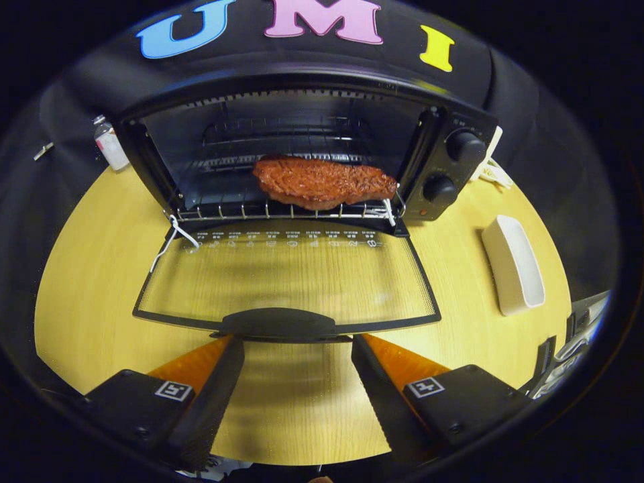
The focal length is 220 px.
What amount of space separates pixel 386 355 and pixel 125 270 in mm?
319

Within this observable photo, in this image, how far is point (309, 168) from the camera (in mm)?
187

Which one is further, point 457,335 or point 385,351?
point 457,335

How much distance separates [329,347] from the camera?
17.8 centimetres

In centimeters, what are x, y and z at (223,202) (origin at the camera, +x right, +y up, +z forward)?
(-10.8, 5.1, 22.5)

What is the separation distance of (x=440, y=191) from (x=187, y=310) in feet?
0.947

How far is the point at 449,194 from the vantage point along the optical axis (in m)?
0.185

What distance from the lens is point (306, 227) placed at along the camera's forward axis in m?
0.252

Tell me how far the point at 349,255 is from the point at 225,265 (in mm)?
137

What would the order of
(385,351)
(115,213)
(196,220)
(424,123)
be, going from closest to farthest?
(385,351), (424,123), (196,220), (115,213)

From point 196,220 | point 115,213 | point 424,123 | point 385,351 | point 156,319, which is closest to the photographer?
point 385,351

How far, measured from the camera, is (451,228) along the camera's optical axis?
27.4 cm

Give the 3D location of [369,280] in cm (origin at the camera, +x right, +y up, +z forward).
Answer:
(5.0, -4.5, 21.9)

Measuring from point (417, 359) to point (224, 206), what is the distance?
234mm

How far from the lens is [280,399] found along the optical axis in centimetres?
14.6

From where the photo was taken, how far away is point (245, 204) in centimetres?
22.1

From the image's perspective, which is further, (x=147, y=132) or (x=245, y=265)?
(x=245, y=265)

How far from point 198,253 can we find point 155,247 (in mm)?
71

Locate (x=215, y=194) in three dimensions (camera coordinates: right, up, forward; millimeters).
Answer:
(-130, 68, 243)

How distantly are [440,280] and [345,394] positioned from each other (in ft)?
0.563

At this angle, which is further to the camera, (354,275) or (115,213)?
(115,213)

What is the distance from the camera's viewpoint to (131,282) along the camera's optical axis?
0.647 ft

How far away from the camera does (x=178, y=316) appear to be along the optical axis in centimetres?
18.2
